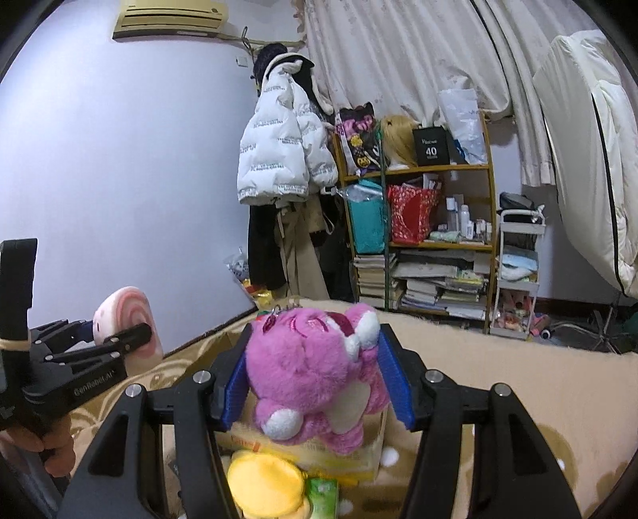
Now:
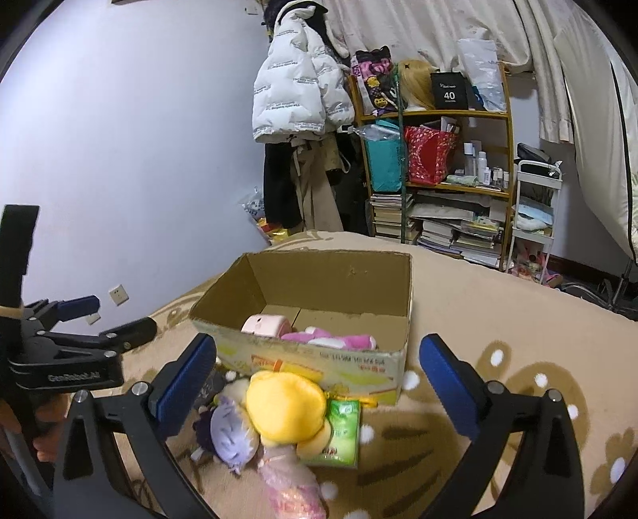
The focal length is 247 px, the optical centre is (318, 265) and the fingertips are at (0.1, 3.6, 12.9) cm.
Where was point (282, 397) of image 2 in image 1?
[261, 478]
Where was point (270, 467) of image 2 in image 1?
out of view
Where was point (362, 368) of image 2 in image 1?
[336, 456]
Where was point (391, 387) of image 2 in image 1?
[367, 469]
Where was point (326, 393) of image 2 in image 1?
[304, 473]
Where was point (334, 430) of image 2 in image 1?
[313, 507]
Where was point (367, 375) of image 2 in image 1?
[341, 461]
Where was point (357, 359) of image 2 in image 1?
[331, 450]
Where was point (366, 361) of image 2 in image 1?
[340, 452]
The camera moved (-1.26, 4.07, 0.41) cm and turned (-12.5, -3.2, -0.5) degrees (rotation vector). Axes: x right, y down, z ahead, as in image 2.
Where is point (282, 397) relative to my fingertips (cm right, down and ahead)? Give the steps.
Same point in image 1: (261, 478)
Lens distortion: too large to triangulate
Depth by eye ≈ 21.1 cm
Right of the camera ≈ -3.4 cm
Down from the camera ≈ 12.7 cm
Offset = (right, down, depth) - fingertips = (-3.4, 12.7, 21.1) - (0.1, 3.6, 12.9) = (-3.5, 9.1, 8.2) cm
Would the fingertips close on that exact spot? no
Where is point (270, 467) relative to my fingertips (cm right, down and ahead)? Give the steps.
Same point in image 1: out of view, so can't triangulate
Depth by eye ≈ 17.2 cm
Right of the camera ≈ -4.5 cm
Down from the camera ≈ 19.1 cm
Offset = (right, down, depth) - fingertips = (-4.5, 19.1, 17.2) - (0.1, 3.6, 12.9) = (-4.6, 15.5, 4.3) cm
Would the fingertips close on that exact spot? no
